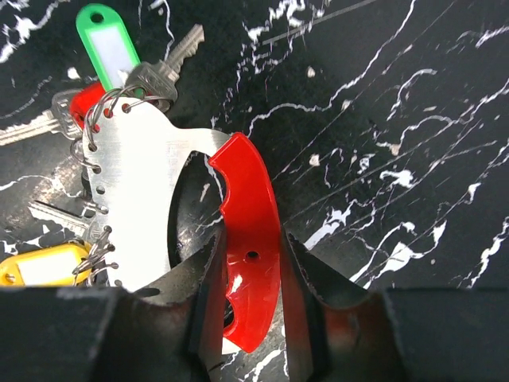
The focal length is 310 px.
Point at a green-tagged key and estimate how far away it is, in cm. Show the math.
Location: (99, 25)
Opposite edges: (87, 53), (128, 35)
Size in pixels = √((128 - 87)² + (53 - 35)²) = 45 px
Actual size ≈ 2.2 cm
Depth = focal length × actual size / size in pixels = 310 × 2.2 / 45 = 15.2 cm
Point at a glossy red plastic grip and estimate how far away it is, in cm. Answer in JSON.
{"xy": [248, 210], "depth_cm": 13.9}
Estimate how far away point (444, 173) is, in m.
0.188
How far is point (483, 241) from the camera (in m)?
0.196
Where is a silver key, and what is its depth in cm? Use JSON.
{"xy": [157, 77], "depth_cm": 15.7}
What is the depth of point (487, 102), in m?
0.187
